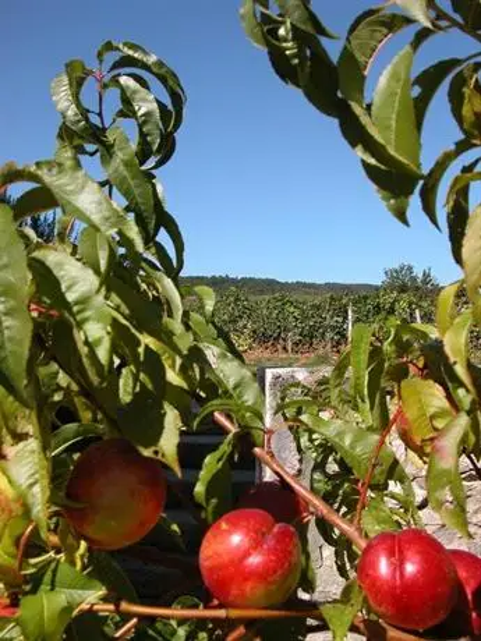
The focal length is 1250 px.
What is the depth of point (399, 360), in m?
0.87
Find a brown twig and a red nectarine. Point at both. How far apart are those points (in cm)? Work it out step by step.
Brown twig: pixel (195, 612), depth ≈ 70.0 cm
Red nectarine: pixel (115, 493), depth ≈ 73.0 cm
Gap across the image ≈ 7.9 cm
Depth gap = 73.0 - 70.0 = 3.0 cm
Total distance = sqrt(gap across the image^2 + depth gap^2) = sqrt(7.9^2 + 3.0^2) = 8.5 cm
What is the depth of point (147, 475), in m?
0.74
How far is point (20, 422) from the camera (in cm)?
72.4
